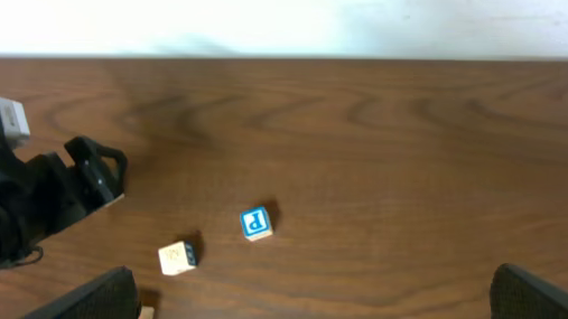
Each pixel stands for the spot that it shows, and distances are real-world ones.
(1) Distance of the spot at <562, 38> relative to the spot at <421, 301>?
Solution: 41.4 cm.
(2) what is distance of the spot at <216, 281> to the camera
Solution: 44.2 cm.
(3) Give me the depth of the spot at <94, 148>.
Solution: 35.8 cm.
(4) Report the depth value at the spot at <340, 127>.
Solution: 49.4 cm.
